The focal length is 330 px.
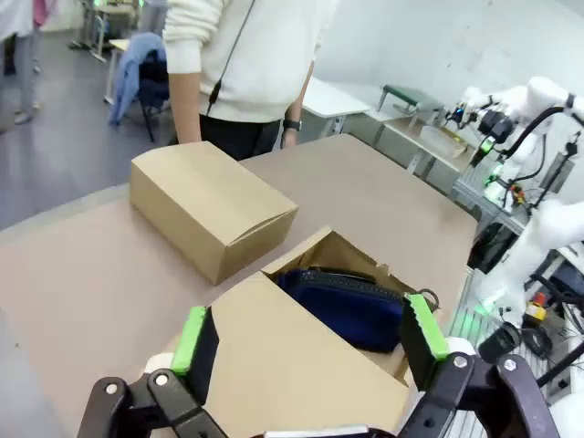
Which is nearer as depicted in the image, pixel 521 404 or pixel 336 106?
pixel 521 404

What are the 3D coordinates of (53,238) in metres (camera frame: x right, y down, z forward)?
(-0.379, 0.023, 0.431)

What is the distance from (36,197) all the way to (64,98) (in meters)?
1.415

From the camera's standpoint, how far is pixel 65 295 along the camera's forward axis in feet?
1.223

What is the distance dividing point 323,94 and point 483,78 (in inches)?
104.32

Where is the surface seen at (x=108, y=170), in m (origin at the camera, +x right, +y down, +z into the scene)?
(-1.110, -0.324, 1.773)

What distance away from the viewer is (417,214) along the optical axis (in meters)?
0.878

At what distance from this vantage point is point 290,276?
455 mm

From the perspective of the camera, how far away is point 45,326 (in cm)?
32.7

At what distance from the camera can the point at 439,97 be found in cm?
348.3

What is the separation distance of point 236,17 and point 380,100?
5.265ft

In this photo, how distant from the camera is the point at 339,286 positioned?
1.453 feet

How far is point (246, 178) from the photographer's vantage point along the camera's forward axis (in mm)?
568

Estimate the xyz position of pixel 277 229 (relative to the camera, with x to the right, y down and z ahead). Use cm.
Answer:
(-2.3, 0.9, 55.4)

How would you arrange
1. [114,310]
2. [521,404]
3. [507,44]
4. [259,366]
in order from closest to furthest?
1. [521,404]
2. [259,366]
3. [114,310]
4. [507,44]

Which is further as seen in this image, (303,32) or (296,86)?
(296,86)

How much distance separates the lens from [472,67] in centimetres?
312.0

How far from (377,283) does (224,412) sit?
33.5cm

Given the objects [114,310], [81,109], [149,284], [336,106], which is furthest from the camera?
[81,109]

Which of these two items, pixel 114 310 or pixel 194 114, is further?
pixel 194 114

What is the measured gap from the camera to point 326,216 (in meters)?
0.722

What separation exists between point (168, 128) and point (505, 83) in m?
3.475

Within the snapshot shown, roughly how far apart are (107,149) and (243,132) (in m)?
1.531
